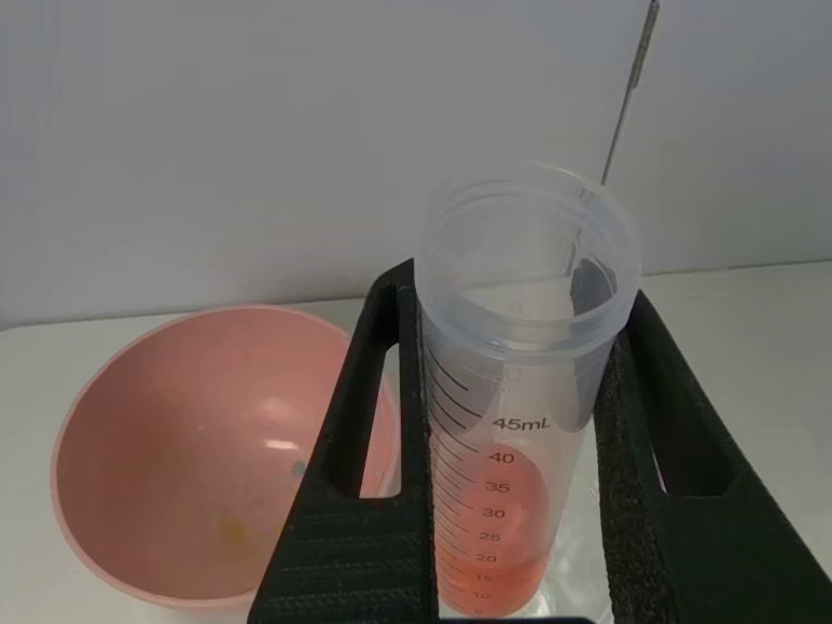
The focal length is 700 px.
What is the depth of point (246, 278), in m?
0.432
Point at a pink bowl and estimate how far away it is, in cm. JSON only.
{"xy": [196, 415], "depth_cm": 36.5}
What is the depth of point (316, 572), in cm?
7.1
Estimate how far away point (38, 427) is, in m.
0.395
